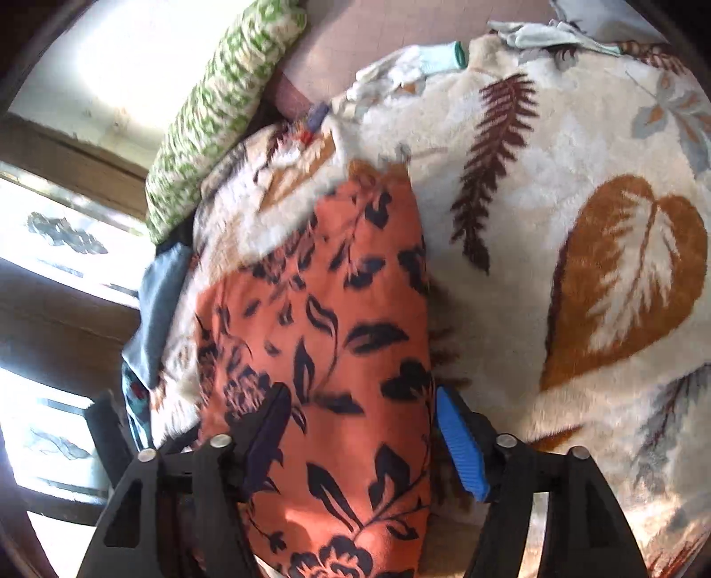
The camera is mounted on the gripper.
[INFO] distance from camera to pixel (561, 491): 2.0 inches
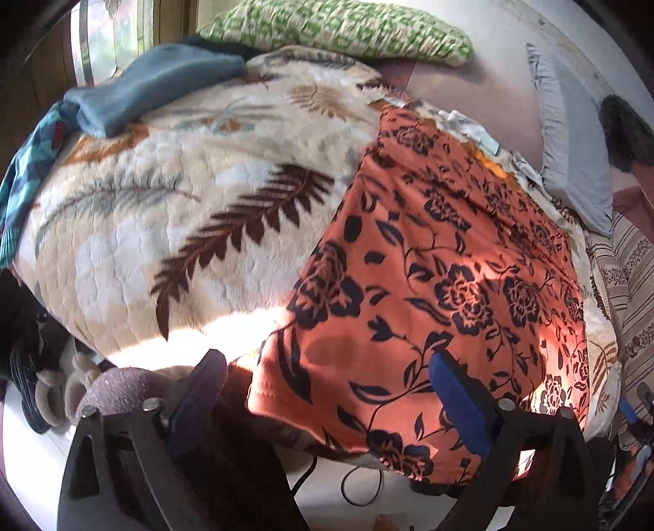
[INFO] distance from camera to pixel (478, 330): 8.0 inches
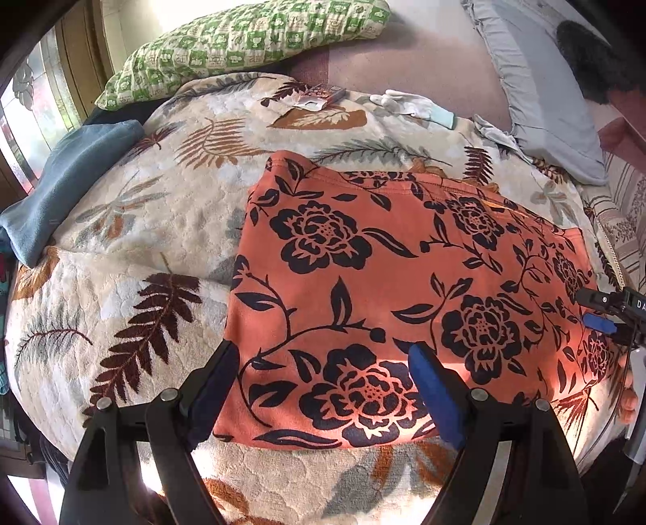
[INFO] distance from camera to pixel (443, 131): 14.6 inches
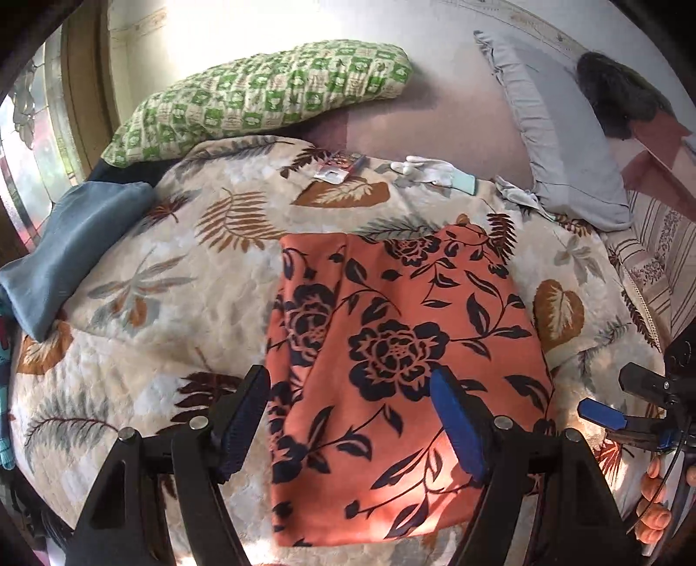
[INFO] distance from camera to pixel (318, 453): 5.8 inches
